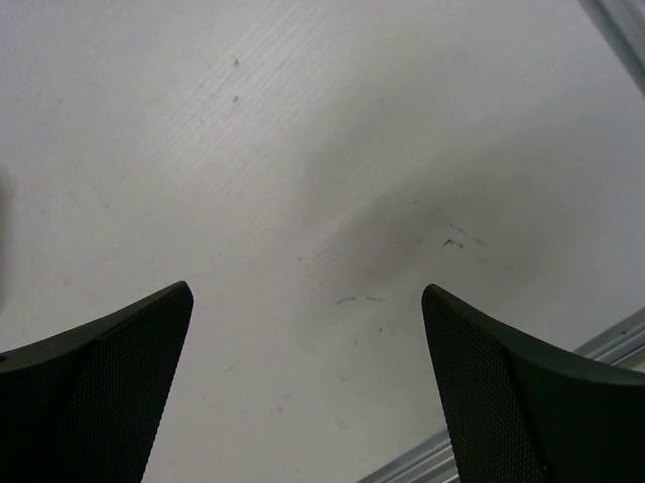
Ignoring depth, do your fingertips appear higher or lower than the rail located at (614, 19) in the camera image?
lower
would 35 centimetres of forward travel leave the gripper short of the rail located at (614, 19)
no
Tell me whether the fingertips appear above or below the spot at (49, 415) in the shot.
above
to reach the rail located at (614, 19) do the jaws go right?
yes
